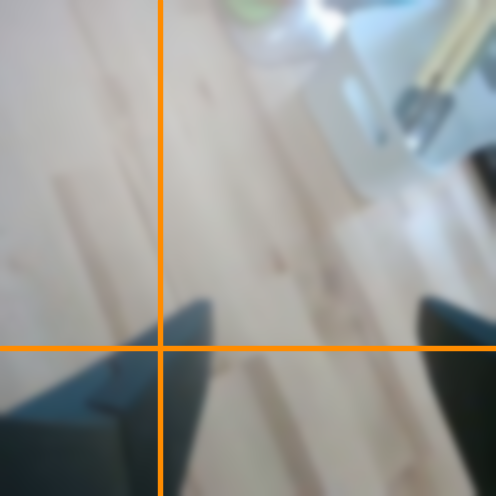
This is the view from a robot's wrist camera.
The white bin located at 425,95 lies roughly 34.6 cm from the fingertips.
